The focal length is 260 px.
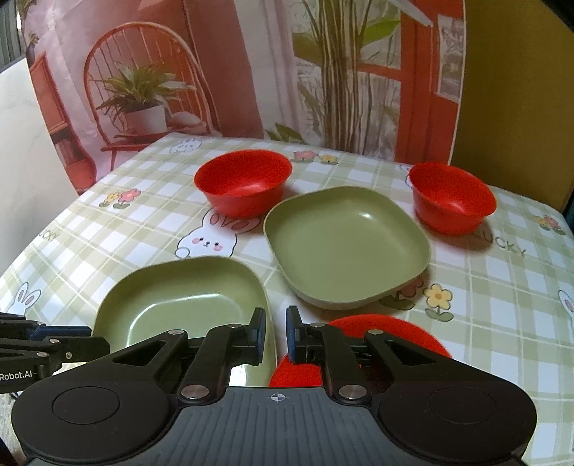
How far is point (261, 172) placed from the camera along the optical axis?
0.35 meters

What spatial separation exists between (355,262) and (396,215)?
0.07m

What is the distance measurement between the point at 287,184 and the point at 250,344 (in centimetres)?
30.4

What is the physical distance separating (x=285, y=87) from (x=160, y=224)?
1.131ft

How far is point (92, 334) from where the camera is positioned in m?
0.17

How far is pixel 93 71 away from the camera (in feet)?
1.57

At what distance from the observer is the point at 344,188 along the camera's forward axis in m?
0.30

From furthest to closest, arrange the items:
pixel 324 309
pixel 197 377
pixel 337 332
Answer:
pixel 324 309 > pixel 337 332 > pixel 197 377

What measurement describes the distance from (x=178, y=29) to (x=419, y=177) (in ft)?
1.74

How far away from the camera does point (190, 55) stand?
1.414 ft

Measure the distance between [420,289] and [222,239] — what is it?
0.21 meters

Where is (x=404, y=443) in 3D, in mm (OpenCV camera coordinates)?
(25, 37, 37)

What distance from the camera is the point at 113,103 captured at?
565 mm

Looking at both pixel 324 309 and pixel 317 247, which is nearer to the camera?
pixel 324 309

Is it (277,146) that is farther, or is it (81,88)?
(81,88)

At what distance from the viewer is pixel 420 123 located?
0.38 metres

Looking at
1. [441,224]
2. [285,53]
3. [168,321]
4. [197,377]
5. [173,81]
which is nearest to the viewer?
[197,377]

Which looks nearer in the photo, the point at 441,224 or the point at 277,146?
the point at 441,224

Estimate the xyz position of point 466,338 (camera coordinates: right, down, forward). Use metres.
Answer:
(0.168, 0.076, 0.184)

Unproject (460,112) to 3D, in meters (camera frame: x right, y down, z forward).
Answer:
(0.311, -0.234, 0.328)

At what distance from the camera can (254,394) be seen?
0.187 ft

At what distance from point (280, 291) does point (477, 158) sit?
0.44 metres

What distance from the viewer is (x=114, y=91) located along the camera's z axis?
1.748 feet
